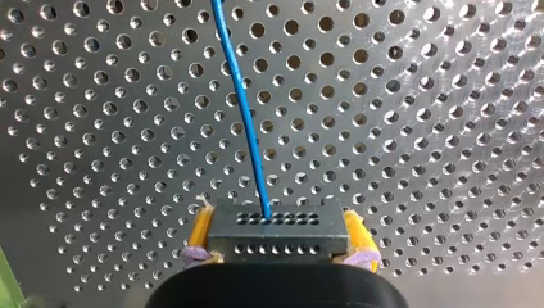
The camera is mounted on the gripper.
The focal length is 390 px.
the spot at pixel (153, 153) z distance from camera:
0.26 metres
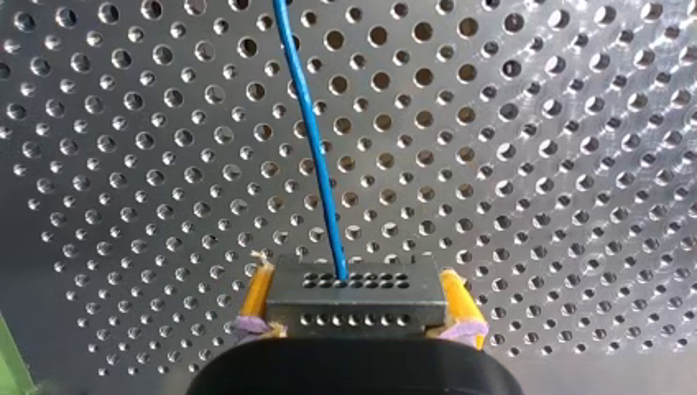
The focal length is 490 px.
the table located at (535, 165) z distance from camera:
0.25 metres
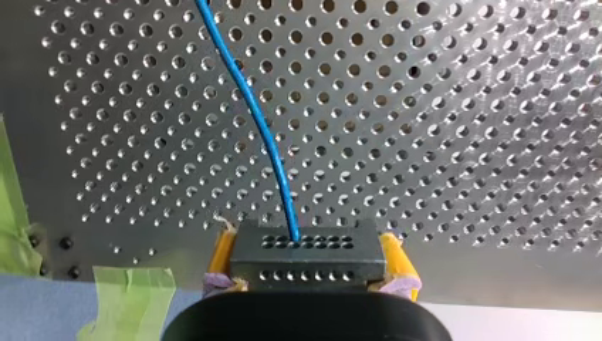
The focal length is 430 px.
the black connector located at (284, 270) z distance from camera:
0.11 metres
